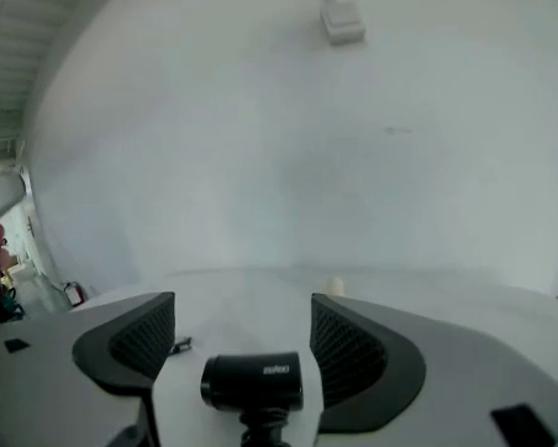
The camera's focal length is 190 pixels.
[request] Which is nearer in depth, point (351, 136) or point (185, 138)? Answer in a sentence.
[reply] That would be point (351, 136).
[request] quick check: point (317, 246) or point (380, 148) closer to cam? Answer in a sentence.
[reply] Pretty sure it's point (380, 148).
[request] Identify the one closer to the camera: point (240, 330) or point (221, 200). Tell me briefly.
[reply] Point (240, 330), by the look of it.
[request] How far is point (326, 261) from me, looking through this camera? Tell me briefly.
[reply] Close to 48.3cm.
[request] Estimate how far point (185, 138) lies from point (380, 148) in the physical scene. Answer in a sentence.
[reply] That's roughly 49.9cm.
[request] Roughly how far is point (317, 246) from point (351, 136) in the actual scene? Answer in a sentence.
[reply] It's about 26.9cm.
